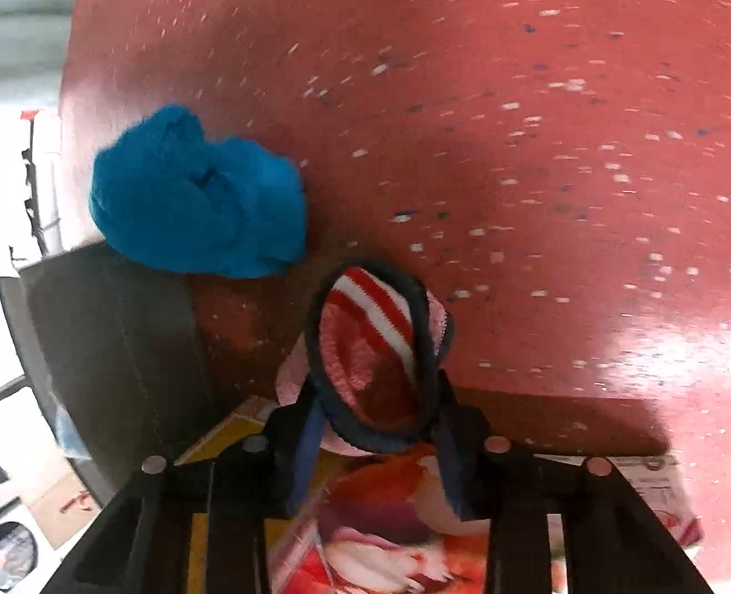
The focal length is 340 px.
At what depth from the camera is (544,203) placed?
96 mm

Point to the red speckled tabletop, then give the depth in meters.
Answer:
[541,105], 0.086 meters

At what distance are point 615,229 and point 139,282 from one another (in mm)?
201

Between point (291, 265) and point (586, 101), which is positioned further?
point (291, 265)

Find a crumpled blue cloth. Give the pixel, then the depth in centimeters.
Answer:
(196, 194), 10.0 centimeters

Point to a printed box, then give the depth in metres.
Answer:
[401, 550], 0.094 metres

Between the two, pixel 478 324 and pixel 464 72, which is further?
pixel 478 324

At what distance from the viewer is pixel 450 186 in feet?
0.351

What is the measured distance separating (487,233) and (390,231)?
34 mm

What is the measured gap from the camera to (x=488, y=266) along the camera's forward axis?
111mm

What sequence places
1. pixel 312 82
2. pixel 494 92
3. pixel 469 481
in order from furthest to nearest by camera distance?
pixel 312 82 → pixel 494 92 → pixel 469 481

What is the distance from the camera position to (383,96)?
0.342 feet

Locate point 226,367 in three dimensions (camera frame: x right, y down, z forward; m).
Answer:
(-0.080, 0.041, 0.184)

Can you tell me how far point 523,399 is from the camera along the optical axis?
12.1 centimetres

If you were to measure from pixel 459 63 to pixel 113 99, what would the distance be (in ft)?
0.752

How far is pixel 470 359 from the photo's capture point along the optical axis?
12.4cm

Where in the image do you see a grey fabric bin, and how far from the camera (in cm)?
(118, 333), 13.1 cm

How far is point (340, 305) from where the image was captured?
0.349 feet

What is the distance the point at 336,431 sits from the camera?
0.329ft

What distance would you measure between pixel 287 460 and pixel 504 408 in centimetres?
9.0

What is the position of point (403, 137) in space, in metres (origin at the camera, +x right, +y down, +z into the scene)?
(0.013, -0.054, 0.107)
